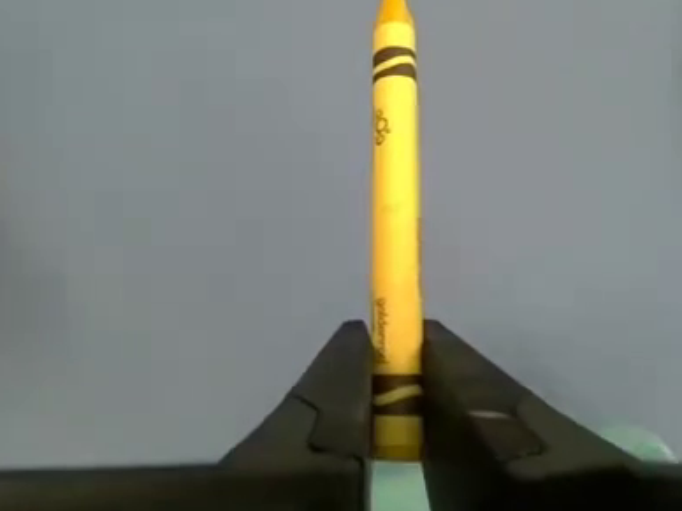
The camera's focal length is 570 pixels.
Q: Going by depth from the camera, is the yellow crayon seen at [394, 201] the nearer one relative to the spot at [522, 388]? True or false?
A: False
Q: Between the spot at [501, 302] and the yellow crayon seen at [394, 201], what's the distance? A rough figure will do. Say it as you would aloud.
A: One hundred seventy-five millimetres
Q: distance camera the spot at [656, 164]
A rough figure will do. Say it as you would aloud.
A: Two hundred fifty-five millimetres
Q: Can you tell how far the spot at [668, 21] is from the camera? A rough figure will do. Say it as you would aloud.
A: Two hundred forty-two millimetres
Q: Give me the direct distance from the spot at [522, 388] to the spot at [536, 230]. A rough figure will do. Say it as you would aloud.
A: One hundred ninety-two millimetres
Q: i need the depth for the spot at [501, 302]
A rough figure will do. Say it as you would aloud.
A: Two hundred fifty-seven millimetres
